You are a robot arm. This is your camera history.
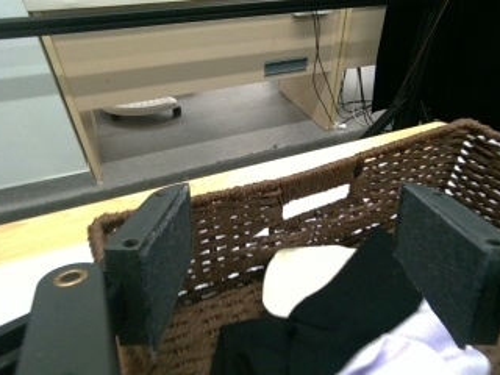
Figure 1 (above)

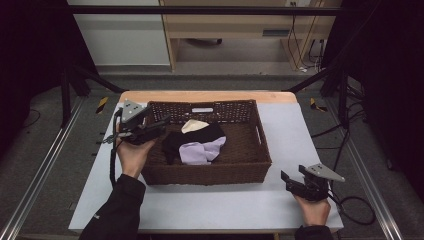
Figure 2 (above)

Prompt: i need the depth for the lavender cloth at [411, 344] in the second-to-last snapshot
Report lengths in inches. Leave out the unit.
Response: 9.3

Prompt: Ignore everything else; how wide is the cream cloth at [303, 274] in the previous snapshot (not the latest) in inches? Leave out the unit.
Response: 1.9

